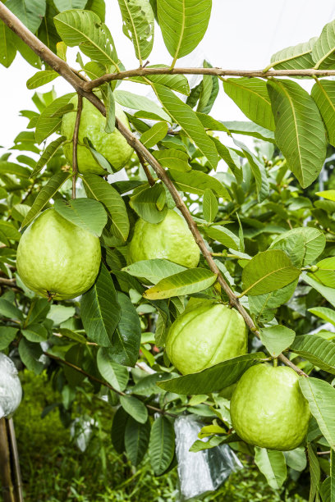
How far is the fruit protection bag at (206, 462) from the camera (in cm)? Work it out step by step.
Edges: (190, 415), (190, 500)
Physical size: about 25.0 cm
Size in pixels = 500 - 415 = 85 px
Focal length: about 430 px
Depth = focal length * physical size / size in pixels = 430 * 25.0 / 85 = 126.5 cm
